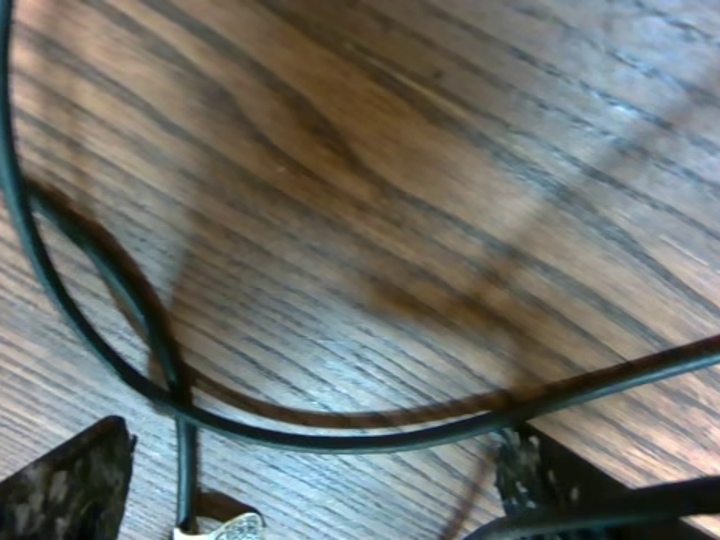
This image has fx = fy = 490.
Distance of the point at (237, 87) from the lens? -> 75 mm
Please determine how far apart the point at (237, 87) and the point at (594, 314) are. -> 70 mm
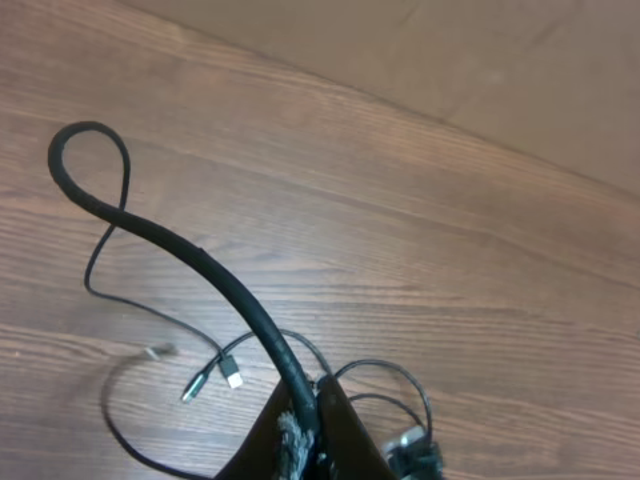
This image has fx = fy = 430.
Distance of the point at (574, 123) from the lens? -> 609 mm
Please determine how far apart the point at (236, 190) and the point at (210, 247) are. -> 74 mm
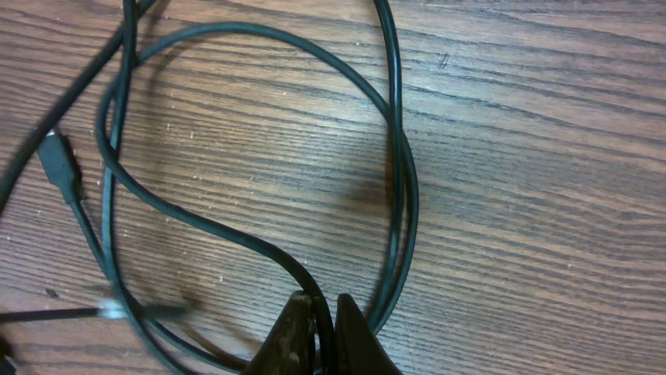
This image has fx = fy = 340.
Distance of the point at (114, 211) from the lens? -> 168 mm
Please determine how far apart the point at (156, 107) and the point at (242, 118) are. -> 44 mm
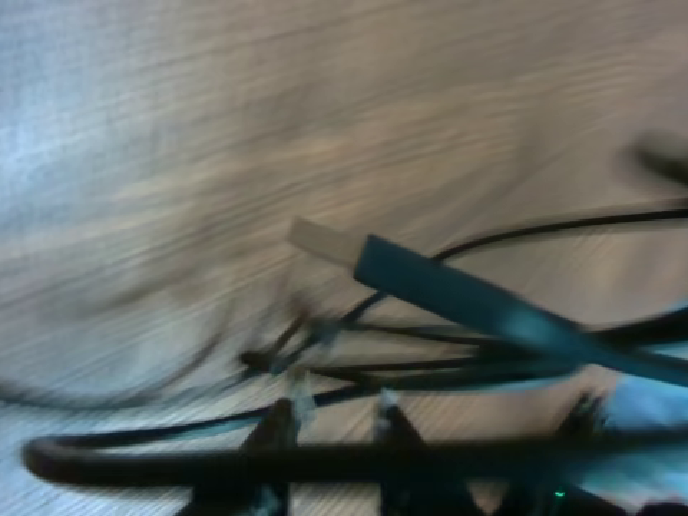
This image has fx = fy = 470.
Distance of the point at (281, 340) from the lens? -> 229 mm
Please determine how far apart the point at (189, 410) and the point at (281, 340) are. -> 53 mm
